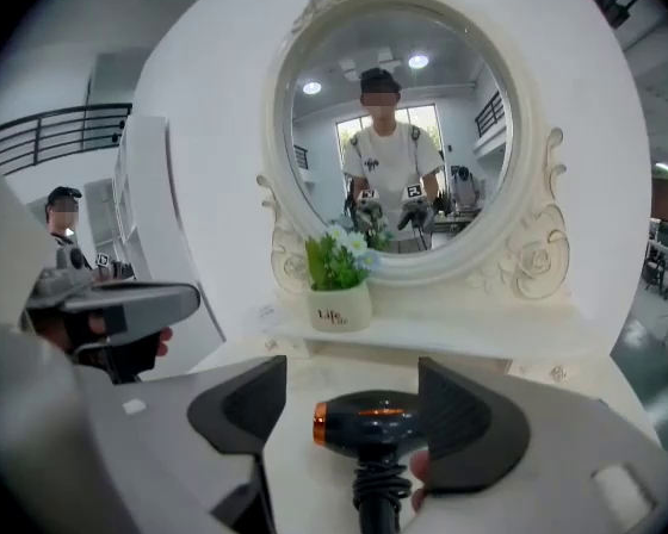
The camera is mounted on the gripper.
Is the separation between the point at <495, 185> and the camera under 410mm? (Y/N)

Y

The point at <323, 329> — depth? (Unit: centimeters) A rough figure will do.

32cm

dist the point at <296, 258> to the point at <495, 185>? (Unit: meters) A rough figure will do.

0.43m

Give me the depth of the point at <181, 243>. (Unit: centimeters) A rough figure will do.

98cm

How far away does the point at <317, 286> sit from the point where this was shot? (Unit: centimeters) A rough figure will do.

34cm

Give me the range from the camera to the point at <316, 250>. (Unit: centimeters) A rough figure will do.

32cm

